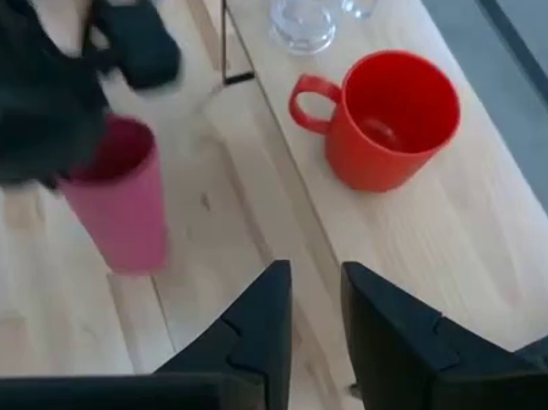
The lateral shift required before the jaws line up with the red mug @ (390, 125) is 8.0 cm right.
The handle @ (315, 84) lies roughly 23.9 cm from the fingertips.
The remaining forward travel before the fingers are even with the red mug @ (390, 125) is 28.9 cm.
